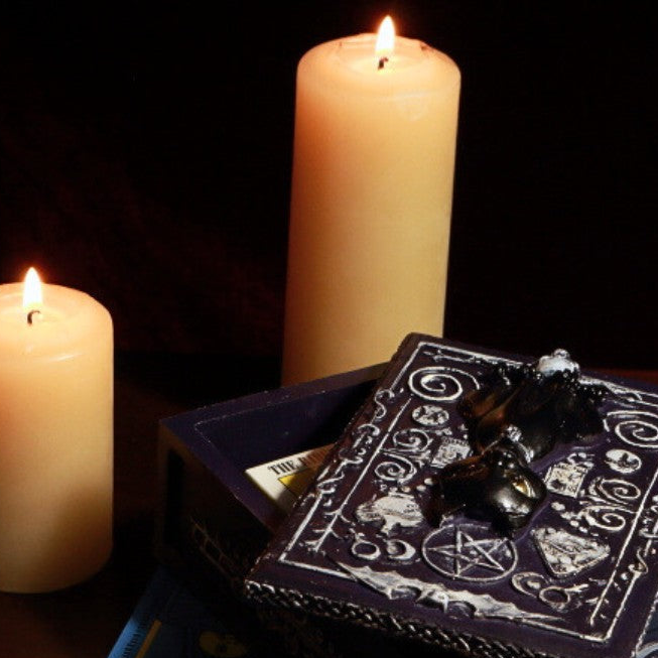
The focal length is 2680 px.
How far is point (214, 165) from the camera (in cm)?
118.7
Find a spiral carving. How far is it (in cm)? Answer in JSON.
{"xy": [644, 429], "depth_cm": 86.5}
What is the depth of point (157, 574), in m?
0.89
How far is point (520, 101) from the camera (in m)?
1.20
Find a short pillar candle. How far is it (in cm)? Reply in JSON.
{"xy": [27, 437], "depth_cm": 87.2}
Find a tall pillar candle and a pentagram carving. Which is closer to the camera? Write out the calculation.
Tall pillar candle: pixel (367, 201), depth ~ 94.3 cm
Pentagram carving: pixel (470, 553), depth ~ 79.8 cm
Comparison: 79.8 < 94.3
Closer to the camera: pentagram carving
